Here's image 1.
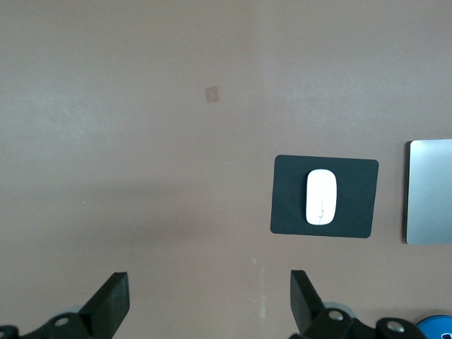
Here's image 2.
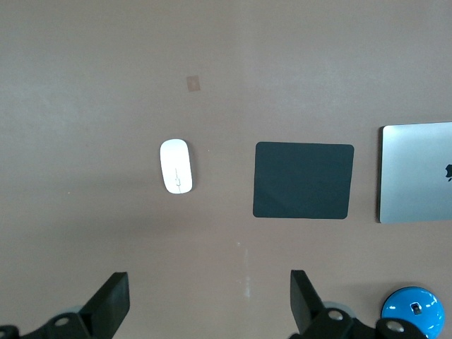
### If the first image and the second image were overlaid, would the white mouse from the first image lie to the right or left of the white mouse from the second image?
right

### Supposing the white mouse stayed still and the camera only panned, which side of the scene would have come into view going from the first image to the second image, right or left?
right

